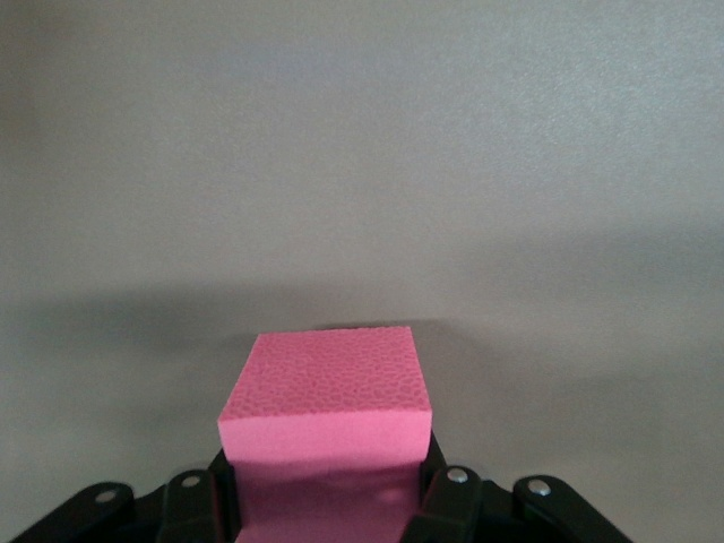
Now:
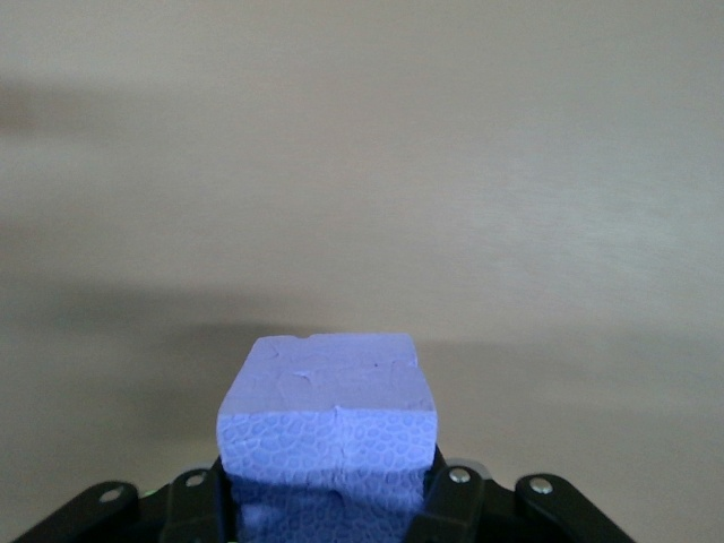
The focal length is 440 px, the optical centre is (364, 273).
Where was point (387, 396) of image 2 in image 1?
moved
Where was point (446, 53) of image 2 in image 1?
out of view
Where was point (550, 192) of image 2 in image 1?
out of view
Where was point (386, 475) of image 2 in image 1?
moved
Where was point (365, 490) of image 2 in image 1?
moved
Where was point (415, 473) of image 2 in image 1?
moved
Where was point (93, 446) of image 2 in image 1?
[170, 169]
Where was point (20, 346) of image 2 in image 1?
[29, 43]
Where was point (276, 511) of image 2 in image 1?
moved
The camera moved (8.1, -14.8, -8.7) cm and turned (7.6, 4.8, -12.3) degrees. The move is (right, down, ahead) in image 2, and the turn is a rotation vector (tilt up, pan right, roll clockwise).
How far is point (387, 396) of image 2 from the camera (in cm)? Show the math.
Match in image 1: it moved, so can't triangulate
Estimated depth ≈ 11.6 cm
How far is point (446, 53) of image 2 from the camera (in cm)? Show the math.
Match in image 1: out of view, so can't triangulate
Estimated depth ≈ 26.4 cm
